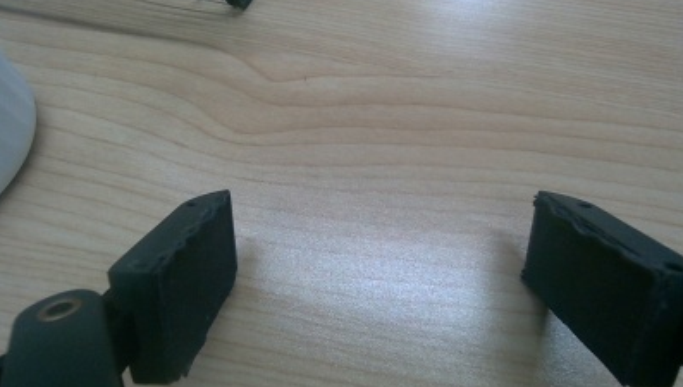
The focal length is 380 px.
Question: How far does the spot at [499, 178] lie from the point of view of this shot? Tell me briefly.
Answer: Estimated at 11.9 cm.

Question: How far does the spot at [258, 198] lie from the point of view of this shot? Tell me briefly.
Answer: Estimated at 11.7 cm.

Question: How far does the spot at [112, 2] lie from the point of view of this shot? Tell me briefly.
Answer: Estimated at 16.1 cm.

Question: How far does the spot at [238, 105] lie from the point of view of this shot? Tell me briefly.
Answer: Estimated at 13.4 cm.

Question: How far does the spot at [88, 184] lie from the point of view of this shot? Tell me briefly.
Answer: Estimated at 12.0 cm.

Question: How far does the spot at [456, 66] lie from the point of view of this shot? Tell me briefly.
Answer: Estimated at 14.2 cm.

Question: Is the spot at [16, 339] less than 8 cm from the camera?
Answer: yep

